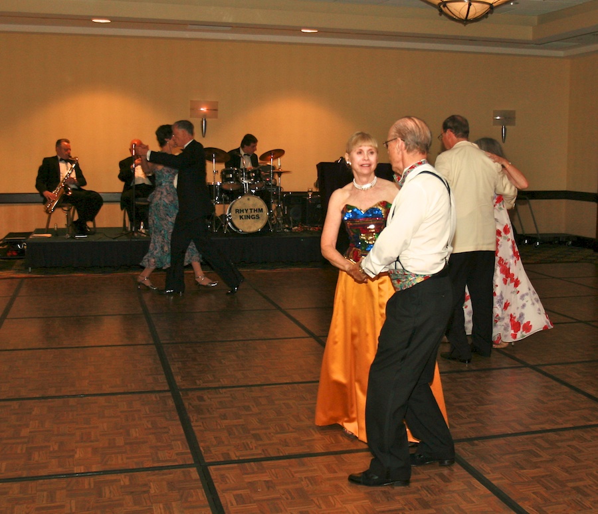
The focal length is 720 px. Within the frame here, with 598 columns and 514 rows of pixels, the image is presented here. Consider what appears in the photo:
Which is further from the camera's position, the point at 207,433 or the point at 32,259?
the point at 32,259

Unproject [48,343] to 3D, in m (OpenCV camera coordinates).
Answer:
(-1.79, 0.62, 5.16)

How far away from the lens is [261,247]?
9133 mm

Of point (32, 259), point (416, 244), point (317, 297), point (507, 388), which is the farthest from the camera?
point (32, 259)

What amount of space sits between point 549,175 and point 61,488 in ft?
35.6

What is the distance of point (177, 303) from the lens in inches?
259

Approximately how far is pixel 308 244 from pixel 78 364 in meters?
4.92

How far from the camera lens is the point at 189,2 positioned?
8.80 meters

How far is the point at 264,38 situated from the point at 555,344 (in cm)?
672

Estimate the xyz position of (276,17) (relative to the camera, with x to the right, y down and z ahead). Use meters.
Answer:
(-0.28, -3.00, 9.05)

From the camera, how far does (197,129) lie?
10.6 metres

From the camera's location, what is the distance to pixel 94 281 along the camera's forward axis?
25.5 feet

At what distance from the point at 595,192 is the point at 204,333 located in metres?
8.27

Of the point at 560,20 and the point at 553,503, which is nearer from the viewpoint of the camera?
the point at 553,503

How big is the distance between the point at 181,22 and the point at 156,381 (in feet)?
19.8

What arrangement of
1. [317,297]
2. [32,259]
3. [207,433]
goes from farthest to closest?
[32,259]
[317,297]
[207,433]

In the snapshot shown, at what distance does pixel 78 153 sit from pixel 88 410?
711cm

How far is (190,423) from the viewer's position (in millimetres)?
3656

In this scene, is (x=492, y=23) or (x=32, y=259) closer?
(x=32, y=259)

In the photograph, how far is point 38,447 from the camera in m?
3.32

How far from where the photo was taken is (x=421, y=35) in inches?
382

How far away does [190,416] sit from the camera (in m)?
3.76

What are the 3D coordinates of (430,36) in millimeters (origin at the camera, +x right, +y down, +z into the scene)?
(1767, -2974, 9742)
